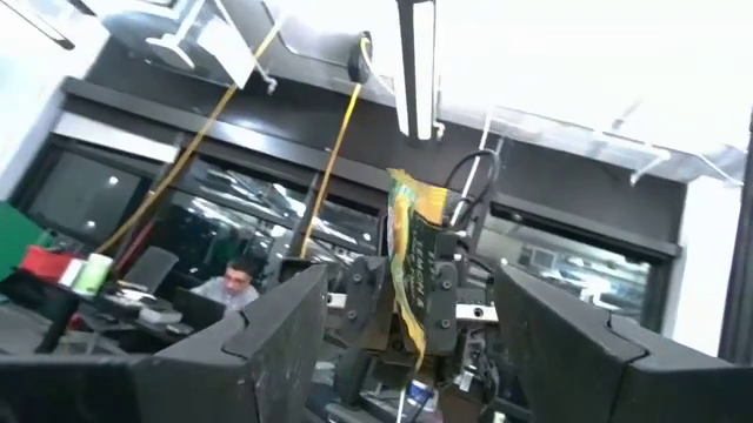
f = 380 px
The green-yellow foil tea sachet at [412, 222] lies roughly 7 cm from the fingertips.
